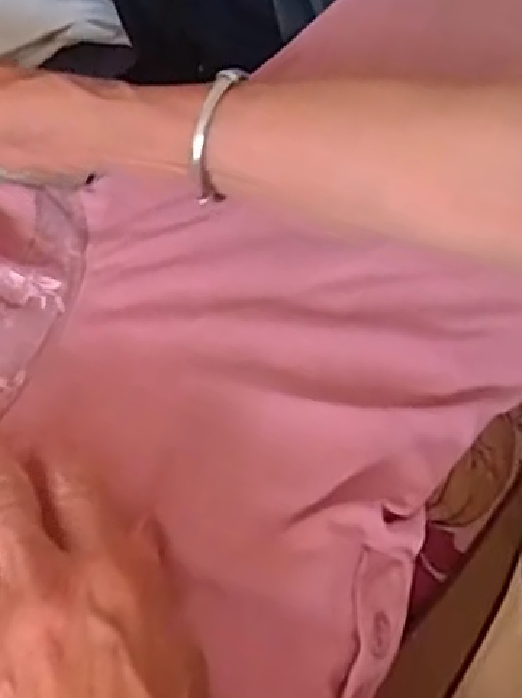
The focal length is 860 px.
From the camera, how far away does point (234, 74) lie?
0.329 m

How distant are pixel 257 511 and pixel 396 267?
135 mm

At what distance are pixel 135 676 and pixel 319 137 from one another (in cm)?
18.4

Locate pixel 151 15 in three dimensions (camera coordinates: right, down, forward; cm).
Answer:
(-5.8, -17.7, 42.8)

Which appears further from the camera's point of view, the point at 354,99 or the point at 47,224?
the point at 47,224

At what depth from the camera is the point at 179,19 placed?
1.402 feet

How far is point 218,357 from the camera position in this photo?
14.91 inches

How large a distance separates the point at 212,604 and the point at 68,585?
2.97 inches

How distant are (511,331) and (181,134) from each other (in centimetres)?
19.1

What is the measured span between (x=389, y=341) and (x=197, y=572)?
13.5cm

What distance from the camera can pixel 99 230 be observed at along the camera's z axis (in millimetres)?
398

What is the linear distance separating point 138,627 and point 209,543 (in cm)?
7.3

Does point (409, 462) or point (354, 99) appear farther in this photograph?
point (409, 462)

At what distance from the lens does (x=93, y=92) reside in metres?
0.331

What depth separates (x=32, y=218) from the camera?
401mm

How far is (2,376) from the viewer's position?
356 millimetres

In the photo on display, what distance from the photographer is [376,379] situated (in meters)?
0.398

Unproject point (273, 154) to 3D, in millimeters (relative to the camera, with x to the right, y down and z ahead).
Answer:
(5, -75, 323)

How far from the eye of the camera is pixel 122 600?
0.869 ft

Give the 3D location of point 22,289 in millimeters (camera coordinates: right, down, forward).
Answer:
(-108, -28, 382)
